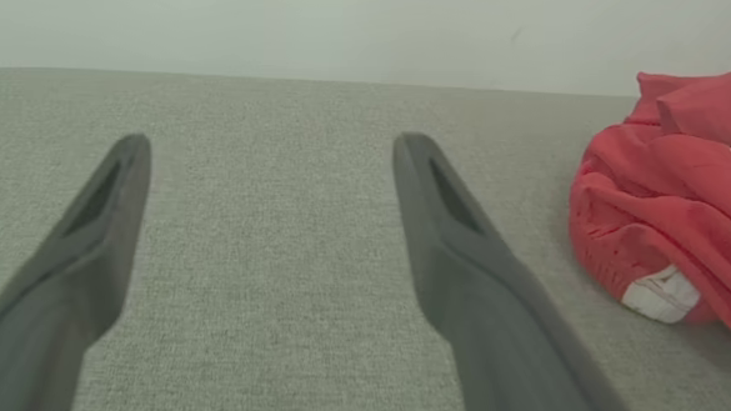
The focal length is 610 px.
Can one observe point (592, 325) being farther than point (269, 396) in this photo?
Yes

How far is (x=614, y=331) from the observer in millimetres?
294

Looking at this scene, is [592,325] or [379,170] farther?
[379,170]

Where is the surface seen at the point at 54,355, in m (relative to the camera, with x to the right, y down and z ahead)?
(-0.037, 0.018, 0.069)

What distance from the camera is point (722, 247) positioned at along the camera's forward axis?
0.898 feet

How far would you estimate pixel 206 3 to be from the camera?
2.006 feet

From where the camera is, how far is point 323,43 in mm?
655

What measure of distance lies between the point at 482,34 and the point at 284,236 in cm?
45.8

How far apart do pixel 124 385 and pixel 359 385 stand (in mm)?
92

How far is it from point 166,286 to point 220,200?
0.07m

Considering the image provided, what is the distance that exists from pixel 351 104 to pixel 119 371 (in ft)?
0.90

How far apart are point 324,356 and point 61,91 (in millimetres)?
309

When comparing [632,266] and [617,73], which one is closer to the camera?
[632,266]

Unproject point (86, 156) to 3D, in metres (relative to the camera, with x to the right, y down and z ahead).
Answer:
(-0.169, -0.029, 0.347)

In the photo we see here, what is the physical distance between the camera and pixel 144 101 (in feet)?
1.38

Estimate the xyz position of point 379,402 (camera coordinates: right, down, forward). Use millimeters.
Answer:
(4, 76, 245)

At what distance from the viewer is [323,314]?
0.27 metres

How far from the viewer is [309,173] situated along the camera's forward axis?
35.9 cm

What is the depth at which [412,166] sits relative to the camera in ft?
0.34

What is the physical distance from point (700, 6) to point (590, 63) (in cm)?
12.8

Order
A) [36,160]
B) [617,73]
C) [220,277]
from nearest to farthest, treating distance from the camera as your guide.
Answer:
[220,277]
[36,160]
[617,73]

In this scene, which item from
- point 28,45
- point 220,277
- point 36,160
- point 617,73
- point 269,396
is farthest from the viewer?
point 617,73

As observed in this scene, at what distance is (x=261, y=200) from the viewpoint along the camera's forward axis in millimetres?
331
